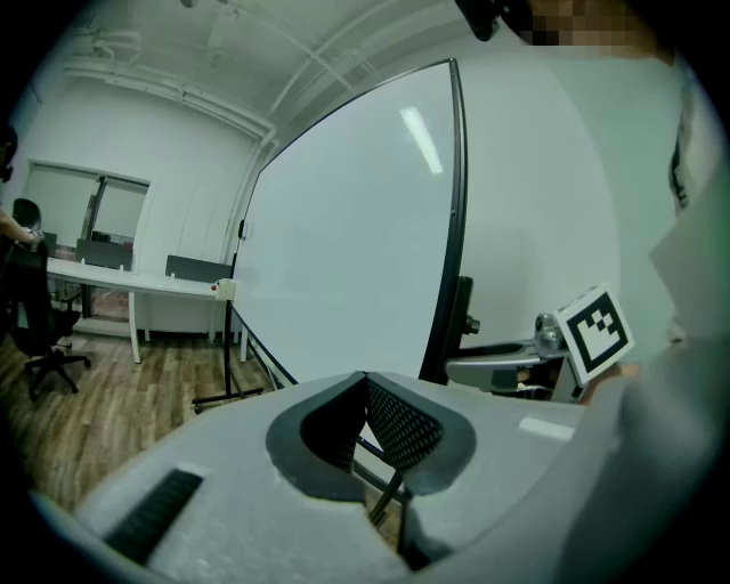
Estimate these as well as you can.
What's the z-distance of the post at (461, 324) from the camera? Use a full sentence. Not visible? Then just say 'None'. The post at (461, 324) lies at roughly 20.6cm from the camera.
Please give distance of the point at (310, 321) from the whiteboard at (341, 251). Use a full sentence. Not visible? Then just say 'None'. The segment joining the point at (310, 321) and the whiteboard at (341, 251) has a length of 18.5cm.
